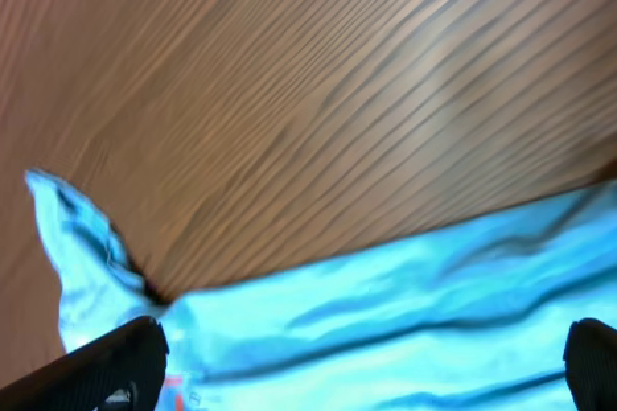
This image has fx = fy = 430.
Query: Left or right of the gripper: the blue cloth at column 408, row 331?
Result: For the blue cloth at column 408, row 331, it's right.
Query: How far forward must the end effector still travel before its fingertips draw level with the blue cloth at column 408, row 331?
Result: The blue cloth at column 408, row 331 is 0.168 meters ahead.
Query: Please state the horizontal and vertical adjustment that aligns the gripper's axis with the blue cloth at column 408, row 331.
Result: The gripper should go 0.031 meters right and 0.157 meters down.
